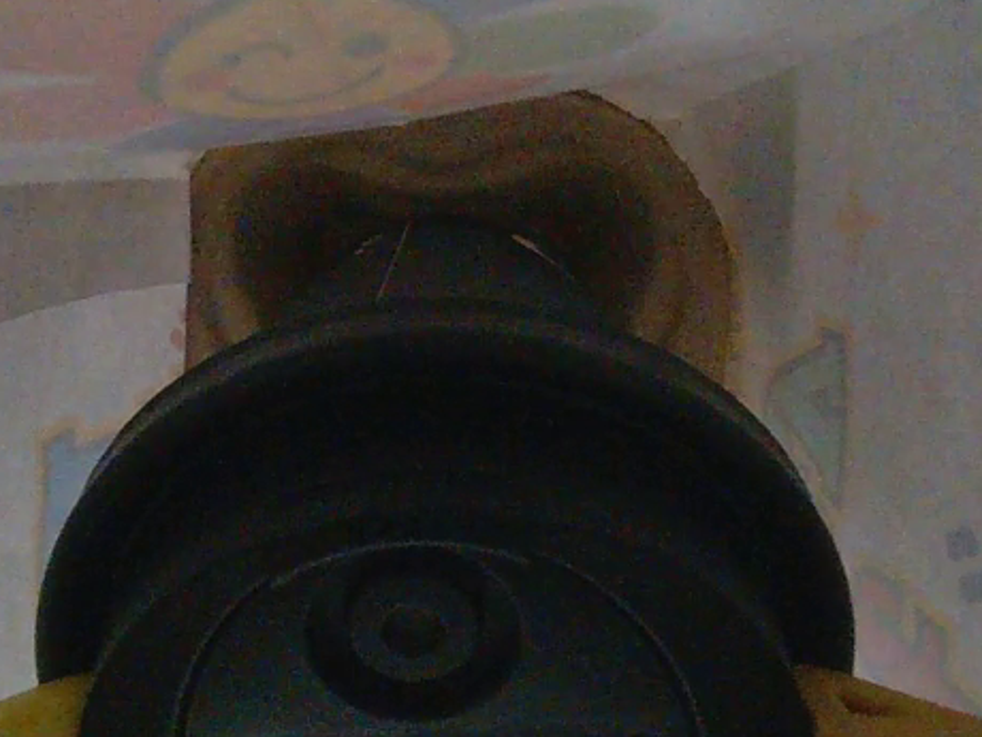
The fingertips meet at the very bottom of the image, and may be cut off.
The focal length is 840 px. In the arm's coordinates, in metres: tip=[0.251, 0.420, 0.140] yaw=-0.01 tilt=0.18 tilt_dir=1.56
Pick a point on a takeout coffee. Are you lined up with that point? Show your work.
Takeout coffee: pixel (421, 577)
Spot straight below the gripper: (443, 723)
Gap right in the picture ≈ -0.001 m
Gap up in the picture ≈ 0.027 m
Picture right, in the arm's axes = (cos(yaw), sin(yaw)) = (cos(-0.01), sin(-0.01)) = (1.000, -0.010)
Picture up, in the arm's axes = (-sin(yaw), cos(yaw)) = (0.010, 1.000)
Move = gap right × picture right + gap up × picture up = -0.001 × (1.000, -0.010) + 0.027 × (0.010, 1.000) = (-0.001, 0.027) m
Goal = tip + move = (0.251, 0.420) + (-0.001, 0.027) = (0.250, 0.447) m
Distance to move = √((-0.001)² + 0.027²) = 0.027 m
Lined up (within 0.02 m)? 0.027 ≥ 0.02, so no
